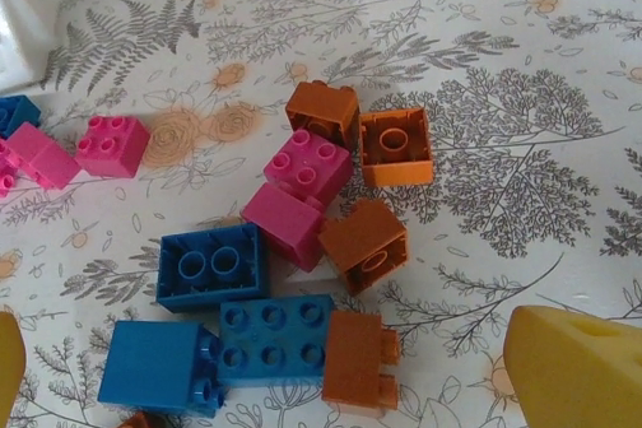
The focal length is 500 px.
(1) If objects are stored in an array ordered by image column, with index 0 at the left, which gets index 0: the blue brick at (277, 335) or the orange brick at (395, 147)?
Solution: the blue brick
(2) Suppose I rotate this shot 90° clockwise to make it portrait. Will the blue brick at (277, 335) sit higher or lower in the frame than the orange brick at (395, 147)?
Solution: higher
